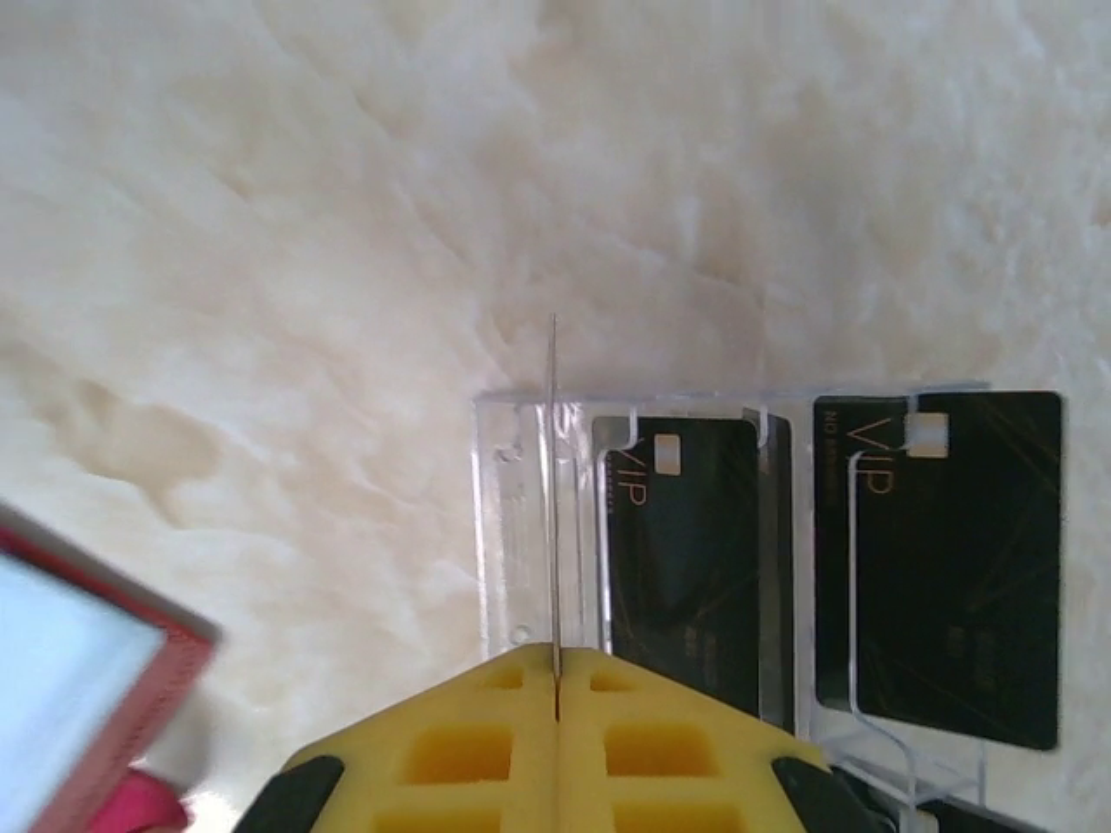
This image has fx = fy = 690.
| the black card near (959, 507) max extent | 8.3 cm. |
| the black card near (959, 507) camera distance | 16.4 cm. |
